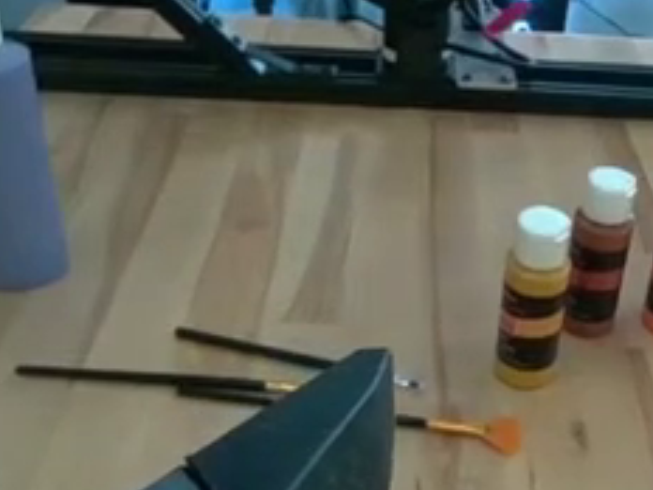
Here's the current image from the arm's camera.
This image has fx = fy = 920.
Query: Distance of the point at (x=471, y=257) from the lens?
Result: 23.2 in.
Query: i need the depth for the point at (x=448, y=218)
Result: 24.7 in.
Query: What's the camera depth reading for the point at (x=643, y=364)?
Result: 19.6 in.
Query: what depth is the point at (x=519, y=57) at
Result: 30.7 in.
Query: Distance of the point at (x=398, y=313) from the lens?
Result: 21.4 in.
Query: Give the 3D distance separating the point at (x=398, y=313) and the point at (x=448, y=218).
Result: 4.4 in.
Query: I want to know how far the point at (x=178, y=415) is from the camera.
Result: 19.0 in.
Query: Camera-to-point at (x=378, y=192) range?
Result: 25.9 in.
